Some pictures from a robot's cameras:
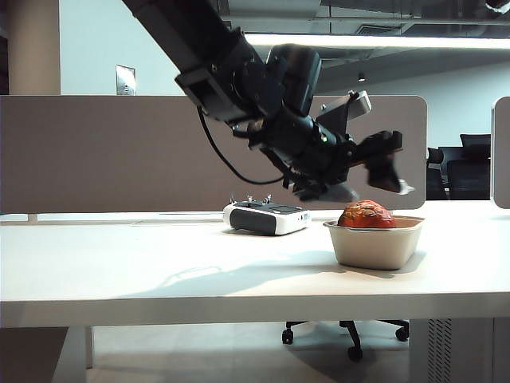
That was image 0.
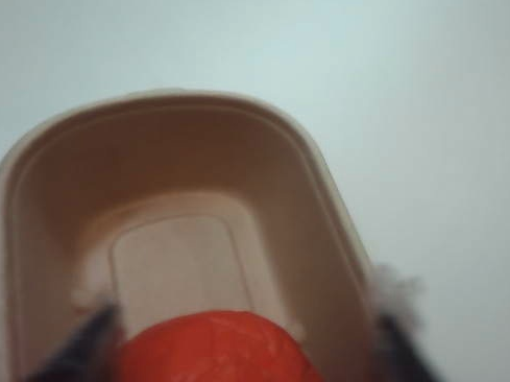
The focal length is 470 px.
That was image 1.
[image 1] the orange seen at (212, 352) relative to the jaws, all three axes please 0.009 metres left, 0.021 metres down, 0.009 metres forward
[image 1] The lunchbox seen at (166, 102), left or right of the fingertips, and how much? 0.040 metres left
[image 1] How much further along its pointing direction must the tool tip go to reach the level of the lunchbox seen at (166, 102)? 0.106 metres
